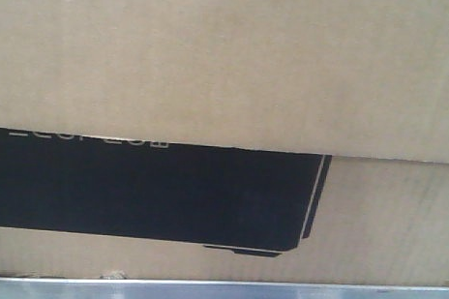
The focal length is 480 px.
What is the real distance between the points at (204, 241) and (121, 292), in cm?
6.5
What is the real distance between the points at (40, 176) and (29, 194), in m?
0.014
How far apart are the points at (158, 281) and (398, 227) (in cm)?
14.4
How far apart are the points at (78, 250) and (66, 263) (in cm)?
1.5
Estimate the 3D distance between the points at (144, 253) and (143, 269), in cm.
1.3
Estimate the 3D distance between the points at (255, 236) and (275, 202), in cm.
2.7
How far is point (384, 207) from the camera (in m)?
0.261
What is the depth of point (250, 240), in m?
0.279
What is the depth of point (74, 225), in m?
0.279
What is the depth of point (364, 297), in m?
0.293
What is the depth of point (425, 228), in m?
0.268
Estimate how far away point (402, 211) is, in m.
0.261
